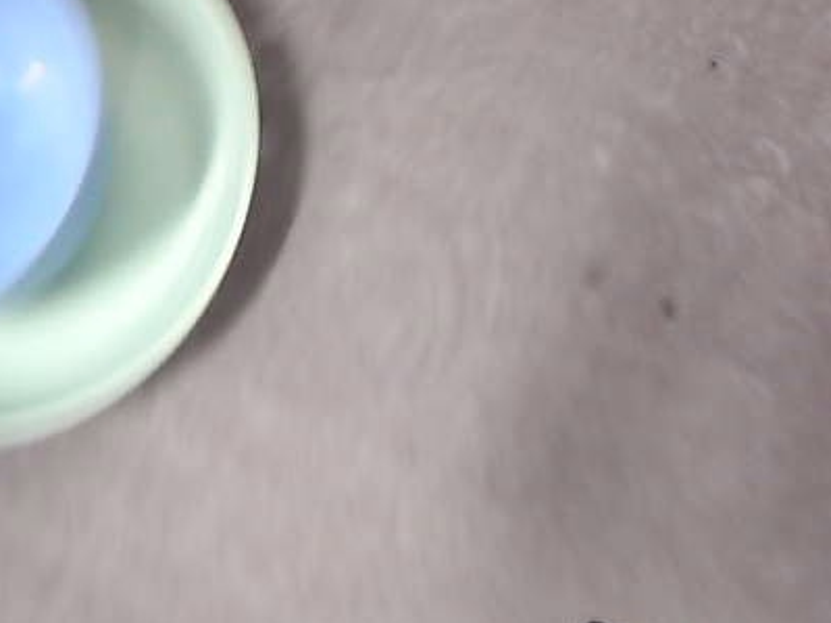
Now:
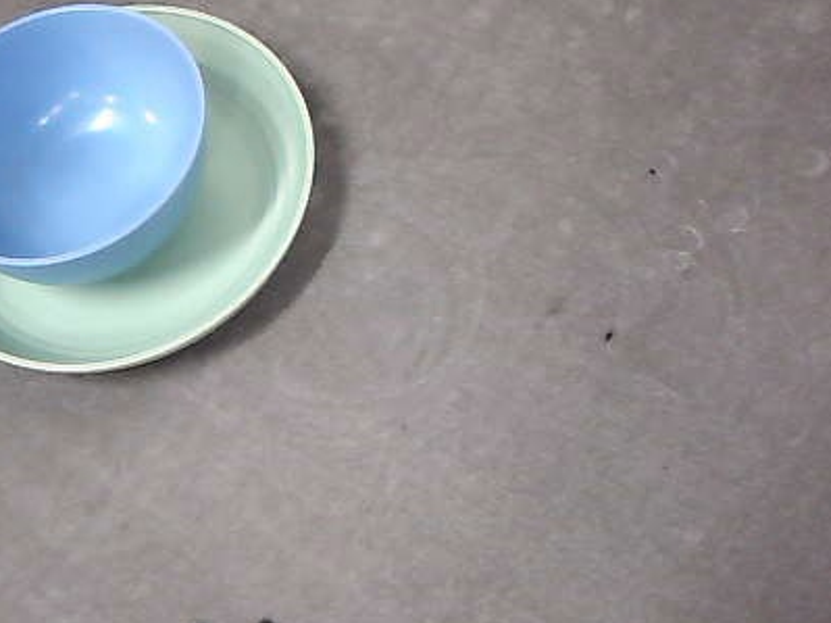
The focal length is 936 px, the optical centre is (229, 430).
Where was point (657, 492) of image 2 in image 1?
[739, 517]
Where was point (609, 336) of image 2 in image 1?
[669, 310]
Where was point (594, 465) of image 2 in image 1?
[658, 487]
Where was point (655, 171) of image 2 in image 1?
[717, 63]
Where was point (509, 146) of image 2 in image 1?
[516, 45]
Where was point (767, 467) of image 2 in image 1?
out of view
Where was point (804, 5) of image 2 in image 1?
out of view
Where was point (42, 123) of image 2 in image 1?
out of view
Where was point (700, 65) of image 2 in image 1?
out of view
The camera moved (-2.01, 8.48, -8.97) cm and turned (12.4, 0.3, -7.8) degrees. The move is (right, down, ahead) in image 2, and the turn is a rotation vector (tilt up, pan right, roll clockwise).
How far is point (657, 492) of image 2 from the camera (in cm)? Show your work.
Match in image 1: (739, 517)
Lens distortion: small
Without the rotation = (739, 517) rotated by (-12.4, -0.3, 7.8) degrees = (728, 801)
Shift in y = 801 - 492 = 309 px
Pixels from centre = 801 - 430 = 371 px
Depth = (focal length × move down - pixels from centre × move ahead) / shift = (936 × 8.48 - 371 × (-8.97)) / 309 = (7937.28 - (-3327.87)) / 309 = 11265.15 / 309 = 36.5 cm
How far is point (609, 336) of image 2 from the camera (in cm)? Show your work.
Match in image 1: (669, 310)
Lens distortion: small
Without the rotation = (669, 310) rotated by (-12.4, -0.3, 7.8) degrees = (663, 573)
Shift in y = 573 - 336 = 237 px
Pixels from centre = 573 - 430 = 143 px
Depth = (focal length × move down - pixels from centre × move ahead) / shift = (936 × 8.48 - 143 × (-8.97)) / 237 = (7937.28 - (-1282.71)) / 237 = 9219.99 / 237 = 38.9 cm
